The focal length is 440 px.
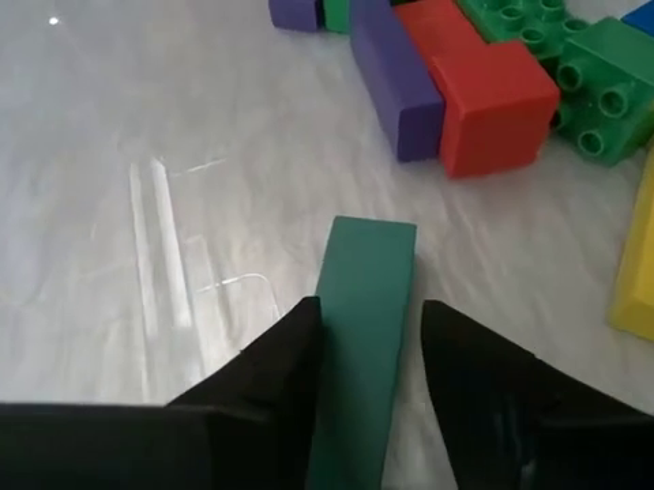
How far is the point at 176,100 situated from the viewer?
0.189m

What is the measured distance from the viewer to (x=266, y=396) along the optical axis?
0.062m

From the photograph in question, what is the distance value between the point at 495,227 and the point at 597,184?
1.56 inches

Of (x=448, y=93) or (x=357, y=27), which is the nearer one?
(x=448, y=93)

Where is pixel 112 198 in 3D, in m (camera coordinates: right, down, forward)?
(-0.079, -0.017, 0.160)

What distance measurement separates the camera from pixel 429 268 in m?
0.133

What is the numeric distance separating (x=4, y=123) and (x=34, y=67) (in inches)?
1.63

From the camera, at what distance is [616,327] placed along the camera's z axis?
11.8cm

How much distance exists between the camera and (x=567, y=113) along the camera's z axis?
0.488 ft

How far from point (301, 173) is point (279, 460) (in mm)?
112

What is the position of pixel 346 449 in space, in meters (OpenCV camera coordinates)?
(0.004, 0.043, 0.093)

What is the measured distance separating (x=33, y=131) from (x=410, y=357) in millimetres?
181

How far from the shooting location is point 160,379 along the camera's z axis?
12.0 centimetres

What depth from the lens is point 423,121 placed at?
144mm

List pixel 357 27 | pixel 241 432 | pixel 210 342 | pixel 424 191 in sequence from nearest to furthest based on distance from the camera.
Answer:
1. pixel 241 432
2. pixel 210 342
3. pixel 424 191
4. pixel 357 27

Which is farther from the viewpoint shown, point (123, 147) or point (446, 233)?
point (123, 147)

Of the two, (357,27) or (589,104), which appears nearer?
(589,104)

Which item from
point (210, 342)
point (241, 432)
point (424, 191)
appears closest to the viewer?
point (241, 432)

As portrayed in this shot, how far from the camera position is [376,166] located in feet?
0.519

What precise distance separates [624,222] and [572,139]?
0.035 m

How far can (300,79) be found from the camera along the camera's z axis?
190 millimetres

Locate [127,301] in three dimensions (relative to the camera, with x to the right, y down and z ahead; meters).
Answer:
(-0.062, 0.018, 0.135)

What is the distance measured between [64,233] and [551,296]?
159mm
